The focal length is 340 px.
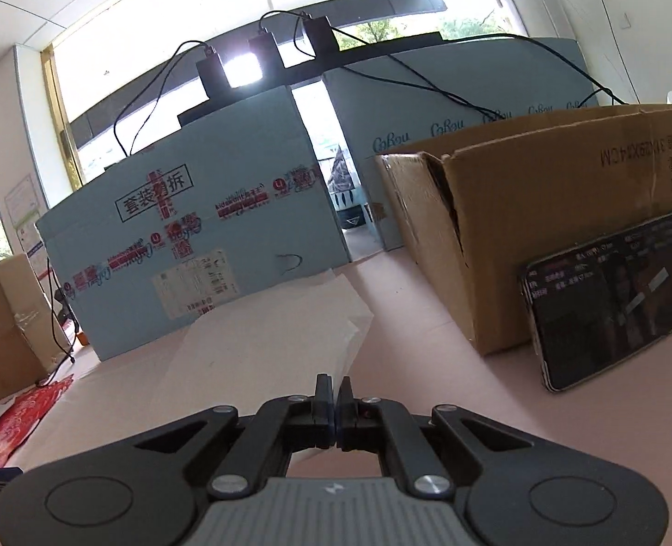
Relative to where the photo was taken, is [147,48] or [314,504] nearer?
[314,504]

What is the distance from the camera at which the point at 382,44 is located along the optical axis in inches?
16.79

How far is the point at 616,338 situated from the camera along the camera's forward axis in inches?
5.98

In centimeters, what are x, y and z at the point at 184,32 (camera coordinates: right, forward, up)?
(-136.9, 237.6, 224.6)

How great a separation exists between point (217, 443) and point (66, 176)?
2.596 metres

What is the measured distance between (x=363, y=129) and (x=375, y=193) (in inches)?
3.75

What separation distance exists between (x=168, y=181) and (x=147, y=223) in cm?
7.1

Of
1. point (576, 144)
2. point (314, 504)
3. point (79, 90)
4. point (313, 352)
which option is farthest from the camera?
point (79, 90)

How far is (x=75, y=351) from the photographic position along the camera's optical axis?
2.120 ft

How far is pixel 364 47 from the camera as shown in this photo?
42.5cm

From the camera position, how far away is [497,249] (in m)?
0.172

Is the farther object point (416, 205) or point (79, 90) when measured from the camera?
point (79, 90)

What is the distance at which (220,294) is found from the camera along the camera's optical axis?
49.9 centimetres

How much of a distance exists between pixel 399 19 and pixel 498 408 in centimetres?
372.2

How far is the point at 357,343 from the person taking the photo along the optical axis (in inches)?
11.63

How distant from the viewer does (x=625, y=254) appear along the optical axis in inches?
6.05

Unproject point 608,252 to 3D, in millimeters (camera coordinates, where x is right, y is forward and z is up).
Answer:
(161, 156, 15)

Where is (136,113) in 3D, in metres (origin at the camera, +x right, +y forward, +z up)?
(-1.968, 2.758, 1.627)

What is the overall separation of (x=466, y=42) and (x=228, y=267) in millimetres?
501

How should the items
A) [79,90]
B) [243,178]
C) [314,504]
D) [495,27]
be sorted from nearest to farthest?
1. [314,504]
2. [243,178]
3. [79,90]
4. [495,27]

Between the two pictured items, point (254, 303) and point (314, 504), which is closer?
point (314, 504)

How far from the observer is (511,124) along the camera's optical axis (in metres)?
0.421

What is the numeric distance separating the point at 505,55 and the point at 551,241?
1.417 ft
